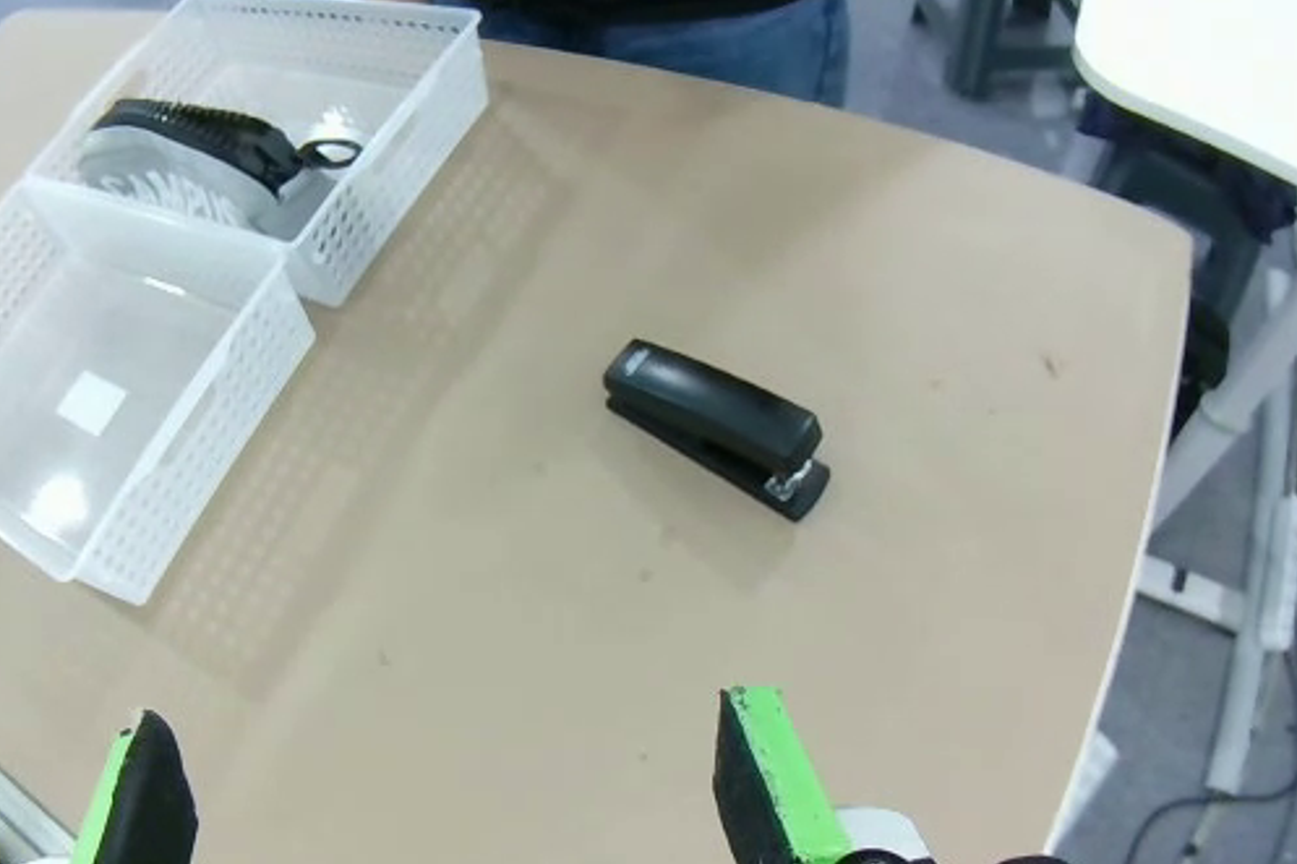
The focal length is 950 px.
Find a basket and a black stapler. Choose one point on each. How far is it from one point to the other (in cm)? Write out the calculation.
Basket: pixel (100, 353), depth: about 59.0 cm
Black stapler: pixel (742, 432), depth: about 41.8 cm
Difference across the image: about 39.5 cm
Depth difference = 59.0 - 41.8 = 17.2 cm
Distance = sqrt(difference across the image^2 + depth difference^2) = sqrt(39.5^2 + 17.2^2) = 43.1 cm
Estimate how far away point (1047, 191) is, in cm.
49.8
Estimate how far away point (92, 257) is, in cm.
62.7
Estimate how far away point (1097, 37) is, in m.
0.544
